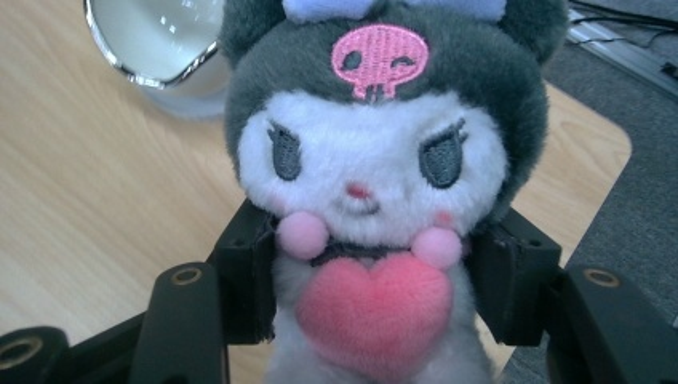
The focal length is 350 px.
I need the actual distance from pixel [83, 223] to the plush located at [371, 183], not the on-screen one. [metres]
roughly 0.354 metres

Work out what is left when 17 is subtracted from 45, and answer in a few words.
28 is left

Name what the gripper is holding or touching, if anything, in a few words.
A black and white plush toy

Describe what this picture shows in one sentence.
A black gripper holds a black and white plush character with a pink skull on its forehead and a pink heart on its front, above a light wooden table with a shiny-rimmed white container nearby.

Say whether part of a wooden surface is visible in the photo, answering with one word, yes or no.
Yes

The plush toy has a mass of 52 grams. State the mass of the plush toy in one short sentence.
The plush toy has a mass of 52 grams.

